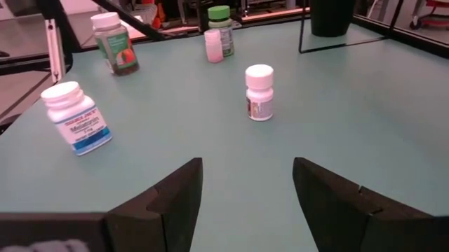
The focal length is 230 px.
Prompt: Estimate the offset from the camera to the small white bottle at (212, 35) in cm, expressed along x right, y up, z backward.
Response: (-2.5, 18.4, -45.3)

Prompt: Compute the position of the white vial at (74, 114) relative to the camera in cm. Axis convention: x right, y up, z backward.
Response: (-17.7, 1.5, -26.3)

